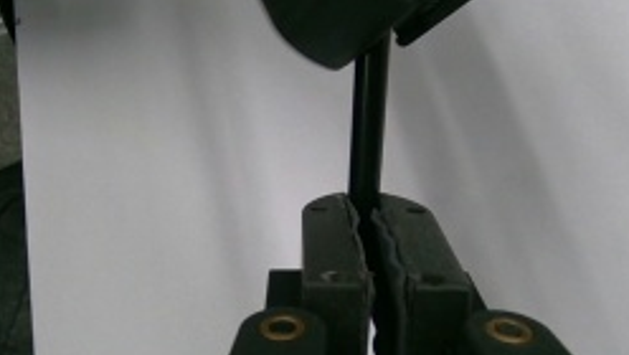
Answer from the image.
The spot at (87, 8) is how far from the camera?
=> approx. 0.233m
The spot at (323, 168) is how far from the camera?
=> approx. 0.195m
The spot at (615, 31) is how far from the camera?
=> approx. 0.213m
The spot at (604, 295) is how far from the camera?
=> approx. 0.170m
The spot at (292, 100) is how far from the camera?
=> approx. 0.208m
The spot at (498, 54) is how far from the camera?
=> approx. 0.212m
